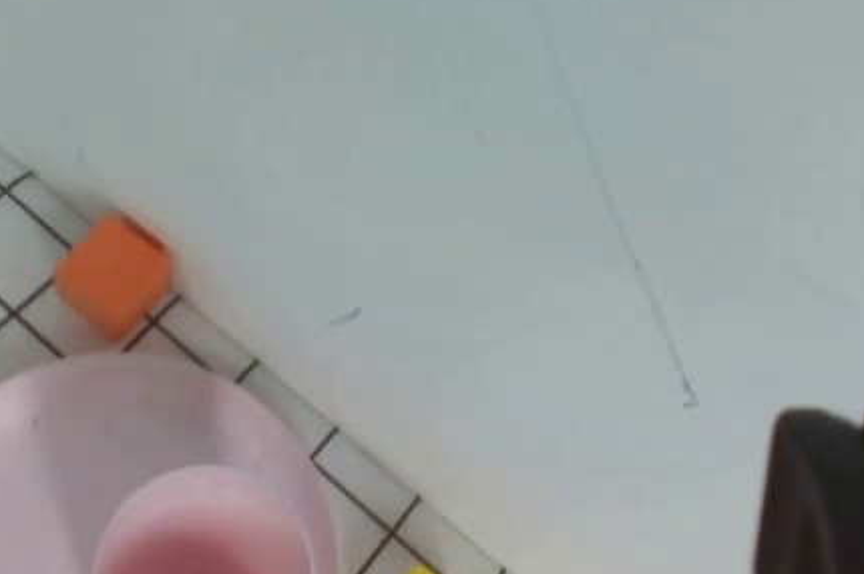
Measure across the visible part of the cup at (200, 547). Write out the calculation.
Physical size ~ 8.8 cm
Edge pixels: (99, 547), (308, 547)
Size in the image = 308 - 99 = 209 px
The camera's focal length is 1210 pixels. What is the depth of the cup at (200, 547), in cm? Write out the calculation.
Distance from the camera = focal length * physical size / size in the image = 1210 * 8.8 / 209 = 50.9 cm
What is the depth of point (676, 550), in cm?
44.8
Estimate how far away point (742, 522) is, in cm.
40.8
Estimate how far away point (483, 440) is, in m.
0.487
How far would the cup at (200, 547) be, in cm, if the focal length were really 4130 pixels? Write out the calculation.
Distance from the camera = focal length * physical size / size in the image = 4130 * 8.8 / 209 = 173.9 cm
